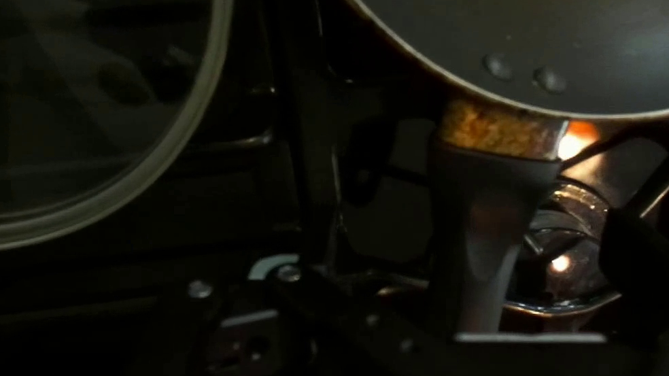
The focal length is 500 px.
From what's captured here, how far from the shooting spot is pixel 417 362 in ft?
0.263

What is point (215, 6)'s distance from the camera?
146 mm

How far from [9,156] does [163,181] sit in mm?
56

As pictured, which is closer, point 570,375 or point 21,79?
point 570,375

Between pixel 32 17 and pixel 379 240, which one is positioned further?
pixel 379 240

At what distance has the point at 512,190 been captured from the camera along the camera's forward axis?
143 mm

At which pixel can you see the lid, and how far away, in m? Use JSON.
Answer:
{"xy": [70, 98], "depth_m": 0.174}

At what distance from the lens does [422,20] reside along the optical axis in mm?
129

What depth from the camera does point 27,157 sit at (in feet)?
0.590

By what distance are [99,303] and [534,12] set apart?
7.69 inches

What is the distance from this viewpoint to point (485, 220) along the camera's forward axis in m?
0.146

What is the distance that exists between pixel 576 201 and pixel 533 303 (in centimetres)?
5.5

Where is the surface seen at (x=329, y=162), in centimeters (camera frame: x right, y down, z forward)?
(-0.2, -1.1, 21.4)

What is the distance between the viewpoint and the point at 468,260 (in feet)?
0.488

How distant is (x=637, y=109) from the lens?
13.3cm

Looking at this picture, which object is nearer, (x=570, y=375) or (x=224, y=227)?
(x=570, y=375)

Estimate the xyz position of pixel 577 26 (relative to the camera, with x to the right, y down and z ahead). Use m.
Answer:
(0.075, -0.050, 0.147)

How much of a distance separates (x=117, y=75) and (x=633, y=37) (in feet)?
0.540
